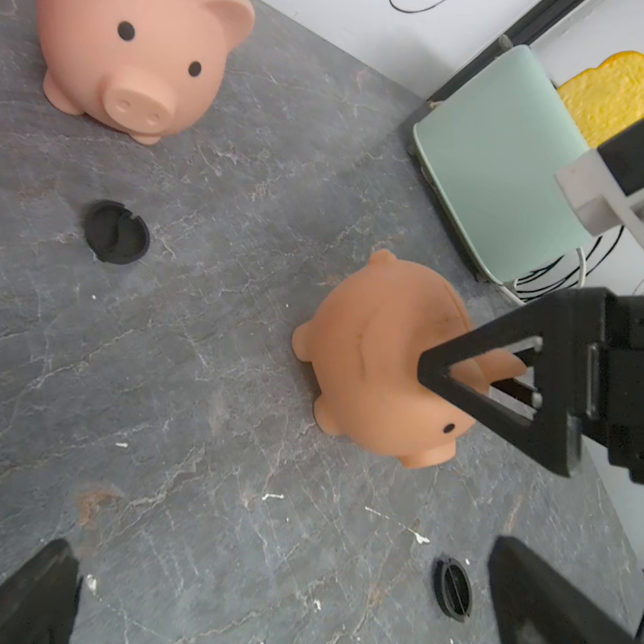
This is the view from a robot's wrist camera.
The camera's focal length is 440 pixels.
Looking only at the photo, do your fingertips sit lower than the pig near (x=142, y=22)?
Yes.
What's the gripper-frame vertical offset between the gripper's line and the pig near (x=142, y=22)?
It's 0.101 metres up.
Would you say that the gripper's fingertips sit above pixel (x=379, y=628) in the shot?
Yes.
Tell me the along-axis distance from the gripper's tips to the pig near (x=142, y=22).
Around 0.180 metres to go.
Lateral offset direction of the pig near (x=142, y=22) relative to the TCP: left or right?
For the pig near (x=142, y=22), it's left.
